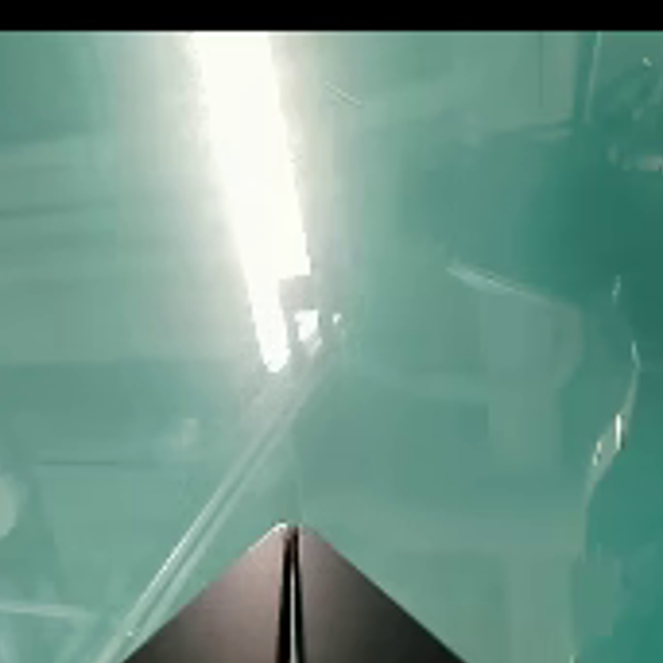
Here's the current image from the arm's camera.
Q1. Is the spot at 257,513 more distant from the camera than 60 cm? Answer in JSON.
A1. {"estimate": false}

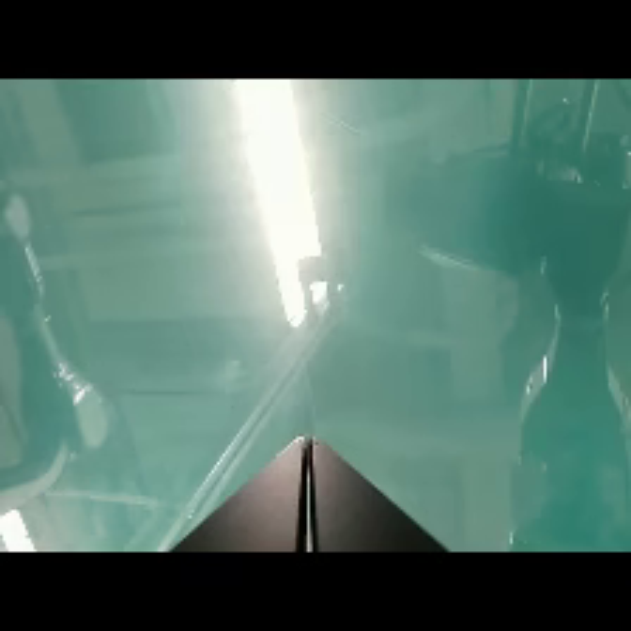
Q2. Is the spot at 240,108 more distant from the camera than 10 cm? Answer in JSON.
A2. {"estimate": true}

